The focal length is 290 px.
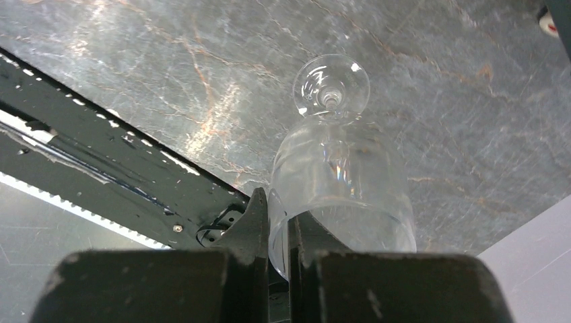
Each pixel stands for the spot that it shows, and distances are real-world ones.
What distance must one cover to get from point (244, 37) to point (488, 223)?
1.355 ft

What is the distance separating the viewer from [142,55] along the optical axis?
0.817 feet

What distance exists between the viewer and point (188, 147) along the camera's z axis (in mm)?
298

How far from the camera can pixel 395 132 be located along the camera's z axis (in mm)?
317

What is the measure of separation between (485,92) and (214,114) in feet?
0.925

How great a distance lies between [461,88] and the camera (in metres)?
0.298

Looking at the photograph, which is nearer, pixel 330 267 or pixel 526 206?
pixel 330 267

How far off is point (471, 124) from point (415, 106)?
2.98 inches

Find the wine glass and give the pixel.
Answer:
[343, 182]

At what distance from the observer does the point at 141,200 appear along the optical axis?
0.320 meters

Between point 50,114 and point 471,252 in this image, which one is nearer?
point 50,114

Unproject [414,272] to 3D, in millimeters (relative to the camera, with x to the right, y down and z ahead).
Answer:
(15, 13, 33)

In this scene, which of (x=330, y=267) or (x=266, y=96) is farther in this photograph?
(x=266, y=96)

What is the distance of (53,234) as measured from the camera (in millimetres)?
332

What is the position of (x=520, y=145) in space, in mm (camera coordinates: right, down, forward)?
(283, -21, 345)

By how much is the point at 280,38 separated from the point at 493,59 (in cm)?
21.4

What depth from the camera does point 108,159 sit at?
29.4 cm

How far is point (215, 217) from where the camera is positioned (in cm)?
34.6
